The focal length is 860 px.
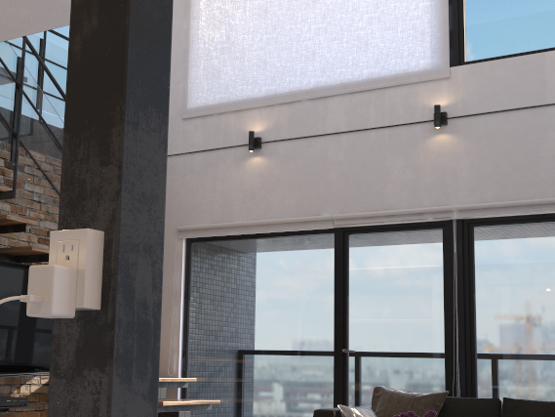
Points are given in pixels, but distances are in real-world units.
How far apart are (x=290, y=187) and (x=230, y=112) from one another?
1.00 metres

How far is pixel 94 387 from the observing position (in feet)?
3.33

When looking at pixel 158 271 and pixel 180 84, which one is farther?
pixel 180 84

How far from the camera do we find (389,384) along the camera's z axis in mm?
7061

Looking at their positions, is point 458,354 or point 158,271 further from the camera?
point 458,354

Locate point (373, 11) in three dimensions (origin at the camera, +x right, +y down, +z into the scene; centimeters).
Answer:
(82, -170, 760)

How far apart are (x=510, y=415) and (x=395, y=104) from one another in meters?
2.71

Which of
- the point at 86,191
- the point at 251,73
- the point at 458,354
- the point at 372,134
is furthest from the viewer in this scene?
the point at 251,73

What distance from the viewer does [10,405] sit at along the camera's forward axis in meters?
5.55

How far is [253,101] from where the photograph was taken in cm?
804

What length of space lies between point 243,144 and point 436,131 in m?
1.82

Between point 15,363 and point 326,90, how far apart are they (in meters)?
3.60

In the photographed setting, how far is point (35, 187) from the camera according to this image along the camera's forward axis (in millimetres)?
6077

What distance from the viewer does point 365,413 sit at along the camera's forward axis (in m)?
5.96

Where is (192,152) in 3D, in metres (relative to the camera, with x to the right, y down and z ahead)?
(-0.82, -0.53, 8.27)

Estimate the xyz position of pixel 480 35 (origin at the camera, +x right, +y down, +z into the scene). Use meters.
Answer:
(1.64, -1.40, 7.19)

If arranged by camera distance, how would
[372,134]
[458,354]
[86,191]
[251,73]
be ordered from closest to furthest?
[86,191]
[458,354]
[372,134]
[251,73]

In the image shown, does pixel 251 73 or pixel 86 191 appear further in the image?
pixel 251 73

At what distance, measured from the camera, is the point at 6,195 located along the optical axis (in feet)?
19.2

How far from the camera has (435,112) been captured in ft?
23.1

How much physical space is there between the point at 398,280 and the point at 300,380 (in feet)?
3.94

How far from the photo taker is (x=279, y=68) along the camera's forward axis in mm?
7960

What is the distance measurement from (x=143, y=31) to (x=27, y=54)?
691 cm
